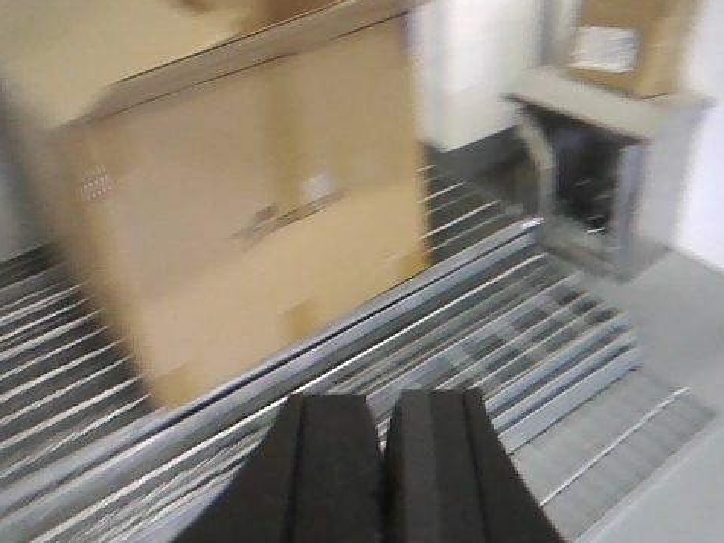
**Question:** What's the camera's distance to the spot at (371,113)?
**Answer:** Around 1044 mm.

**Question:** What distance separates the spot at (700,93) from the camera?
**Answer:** The depth is 1440 mm.

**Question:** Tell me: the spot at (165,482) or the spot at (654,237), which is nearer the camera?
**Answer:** The spot at (165,482) sits closer.

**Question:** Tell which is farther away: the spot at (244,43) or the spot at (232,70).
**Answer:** It would be the spot at (232,70).

